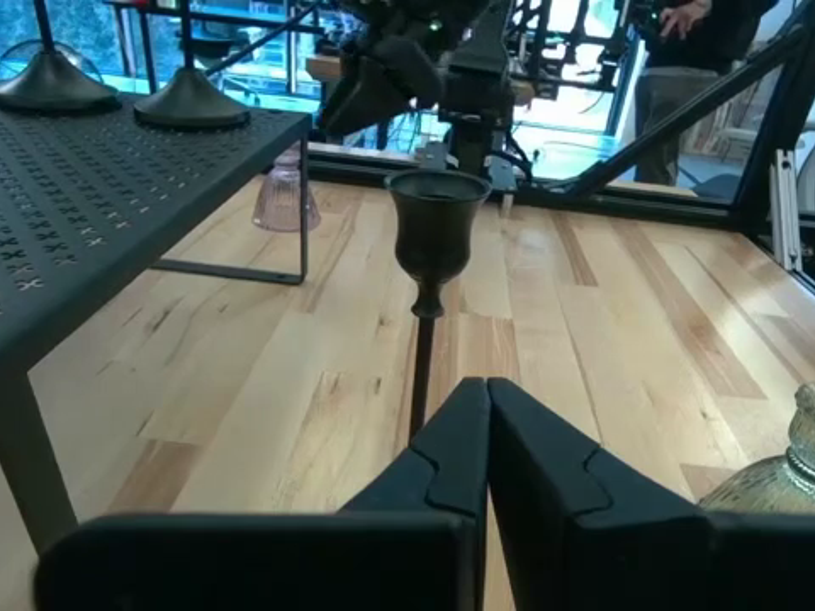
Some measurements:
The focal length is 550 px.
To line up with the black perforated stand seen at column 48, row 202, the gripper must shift left.
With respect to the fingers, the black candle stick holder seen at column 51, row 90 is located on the left.
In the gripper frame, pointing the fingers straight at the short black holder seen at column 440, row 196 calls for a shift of 0.4 inches to the left and 1.2 inches up.
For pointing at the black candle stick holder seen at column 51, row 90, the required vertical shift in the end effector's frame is up.
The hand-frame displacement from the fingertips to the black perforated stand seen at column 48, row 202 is 6.5 inches to the left, 0.9 inches up and 4.8 inches forward.
